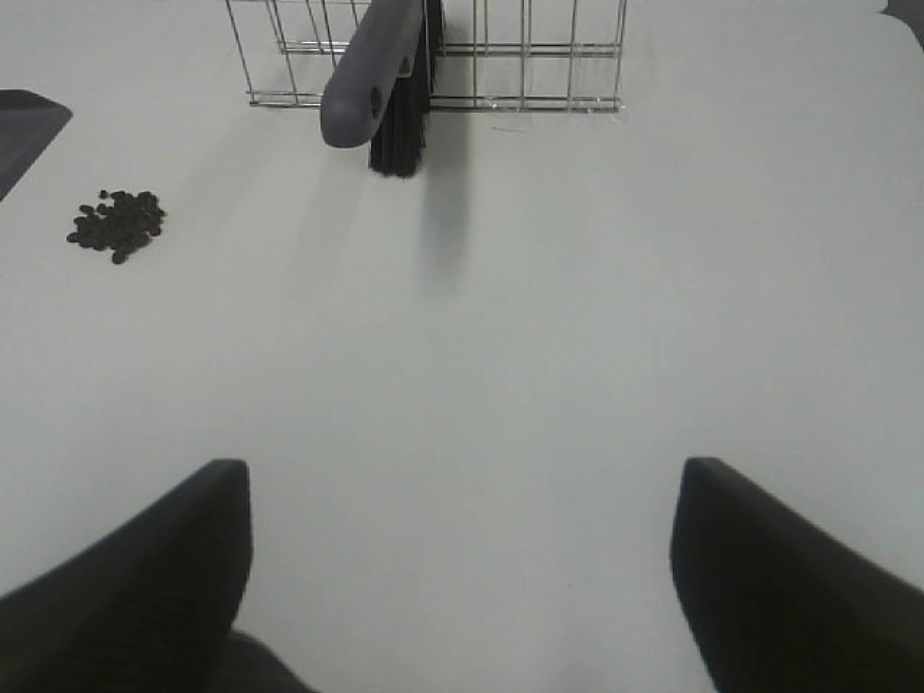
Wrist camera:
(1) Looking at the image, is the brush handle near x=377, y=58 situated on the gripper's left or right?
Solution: left
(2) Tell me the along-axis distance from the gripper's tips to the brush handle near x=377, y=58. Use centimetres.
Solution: about 27.2 cm
